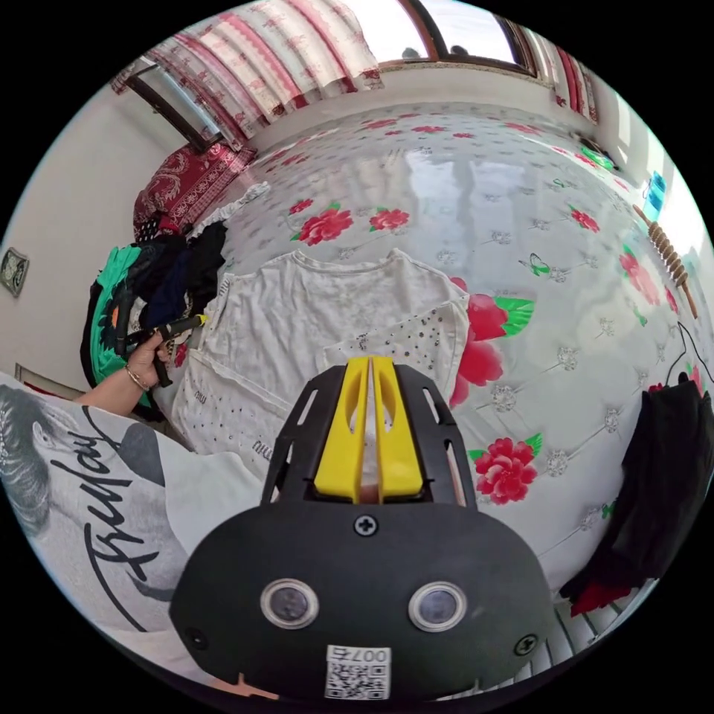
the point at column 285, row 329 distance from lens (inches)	16
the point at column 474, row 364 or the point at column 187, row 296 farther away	point at column 187, row 296
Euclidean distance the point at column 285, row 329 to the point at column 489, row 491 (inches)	17
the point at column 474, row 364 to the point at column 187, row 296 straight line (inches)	36
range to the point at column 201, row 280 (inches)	21
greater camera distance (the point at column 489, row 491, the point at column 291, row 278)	point at column 291, row 278
